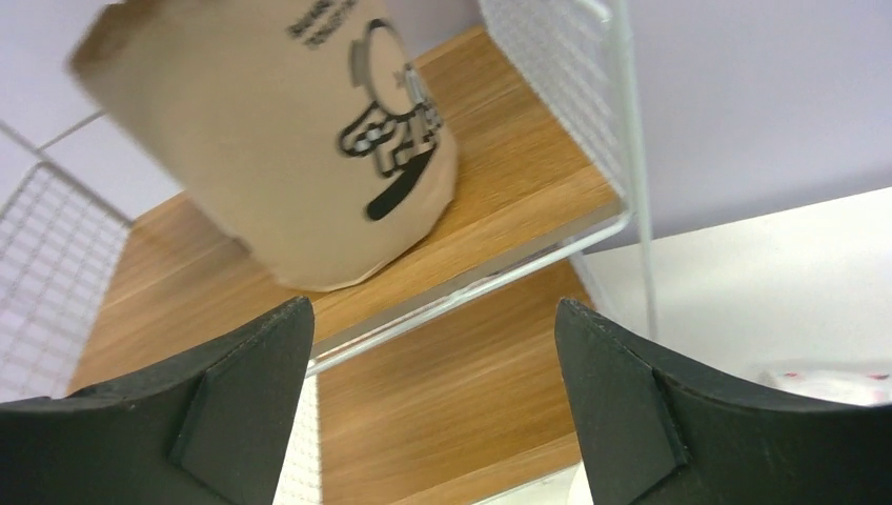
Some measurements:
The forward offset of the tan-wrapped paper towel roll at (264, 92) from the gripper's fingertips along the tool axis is 0.040 metres.
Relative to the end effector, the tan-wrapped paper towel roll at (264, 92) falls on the left.
